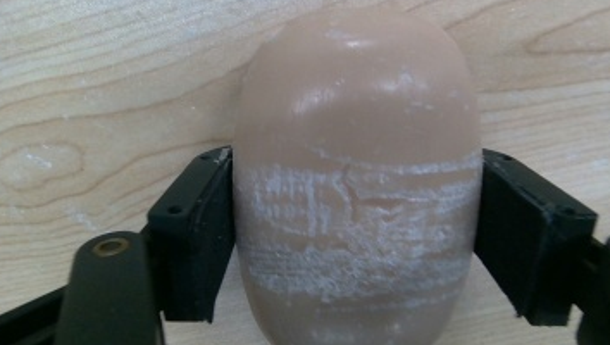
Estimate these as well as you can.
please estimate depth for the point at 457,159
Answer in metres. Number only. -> 0.070
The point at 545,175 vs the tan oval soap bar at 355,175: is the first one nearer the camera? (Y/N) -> N
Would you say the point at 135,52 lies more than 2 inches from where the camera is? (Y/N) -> Y
